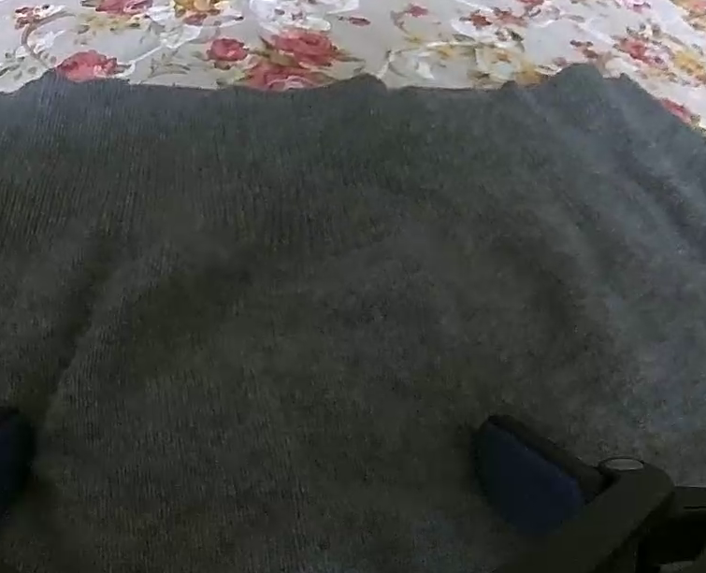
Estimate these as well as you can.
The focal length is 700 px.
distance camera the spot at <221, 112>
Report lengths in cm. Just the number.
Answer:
19.2
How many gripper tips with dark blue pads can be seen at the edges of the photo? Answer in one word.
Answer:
Two
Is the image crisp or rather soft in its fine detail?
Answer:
Rather soft
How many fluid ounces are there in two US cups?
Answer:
Two US cups hold 16 US fluid ounces.
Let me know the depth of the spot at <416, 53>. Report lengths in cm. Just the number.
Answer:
26.0
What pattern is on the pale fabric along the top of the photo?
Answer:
It has a floral print with red and yellowish flowers.
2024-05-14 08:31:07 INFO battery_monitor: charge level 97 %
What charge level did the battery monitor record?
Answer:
97 %
